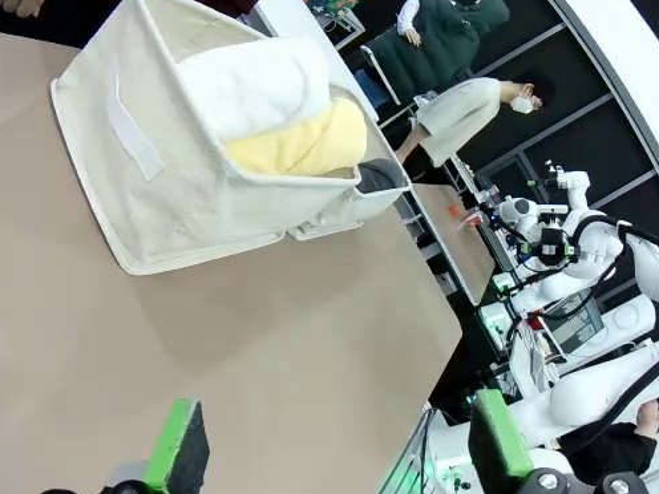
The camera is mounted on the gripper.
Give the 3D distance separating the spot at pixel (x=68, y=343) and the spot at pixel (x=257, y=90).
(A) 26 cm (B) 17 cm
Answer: (A)
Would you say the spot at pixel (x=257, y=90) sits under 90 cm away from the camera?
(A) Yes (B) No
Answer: (A)
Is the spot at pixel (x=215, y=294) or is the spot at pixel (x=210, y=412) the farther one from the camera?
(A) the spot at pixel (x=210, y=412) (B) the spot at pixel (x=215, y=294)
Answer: (B)
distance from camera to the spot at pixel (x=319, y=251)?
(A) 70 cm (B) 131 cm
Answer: (A)
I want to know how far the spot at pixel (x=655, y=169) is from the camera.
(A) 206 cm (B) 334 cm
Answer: (B)
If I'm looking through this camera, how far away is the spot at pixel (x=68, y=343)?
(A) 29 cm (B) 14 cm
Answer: (A)
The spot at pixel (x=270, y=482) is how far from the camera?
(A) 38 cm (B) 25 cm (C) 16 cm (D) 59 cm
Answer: (A)
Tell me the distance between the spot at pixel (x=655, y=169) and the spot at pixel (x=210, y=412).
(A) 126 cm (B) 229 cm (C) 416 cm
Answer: (C)
